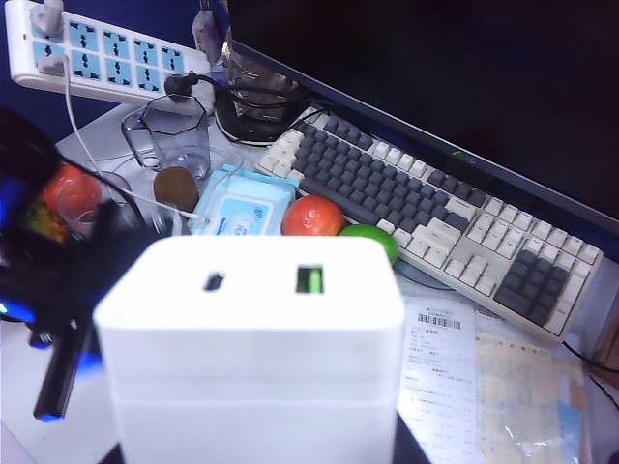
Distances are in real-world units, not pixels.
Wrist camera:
The distance of the point at (75, 19) from the point at (246, 209) is about 324 millimeters.
Comparing how far the point at (89, 448) and the point at (517, 256) are from the camera, the nearer is the point at (89, 448).
The camera sees the point at (605, 220) at a depth of 397 millimeters.
